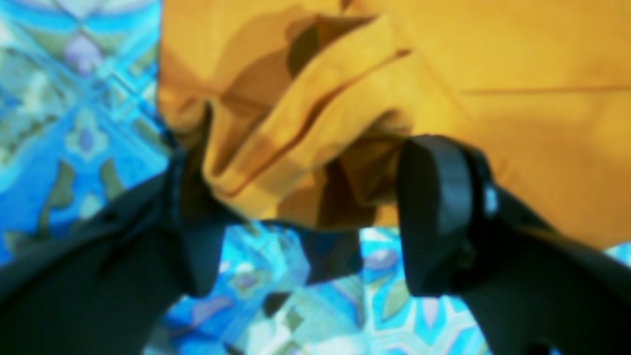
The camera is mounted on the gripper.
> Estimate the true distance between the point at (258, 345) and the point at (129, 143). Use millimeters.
81 millimetres
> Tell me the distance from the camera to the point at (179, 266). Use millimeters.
89 millimetres
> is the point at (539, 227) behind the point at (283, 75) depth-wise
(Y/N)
N
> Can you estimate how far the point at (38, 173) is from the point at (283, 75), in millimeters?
82 millimetres
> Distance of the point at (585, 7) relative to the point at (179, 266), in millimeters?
208 millimetres
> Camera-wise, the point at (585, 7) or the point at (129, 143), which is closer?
The point at (129, 143)
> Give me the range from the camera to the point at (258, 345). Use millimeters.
134 millimetres
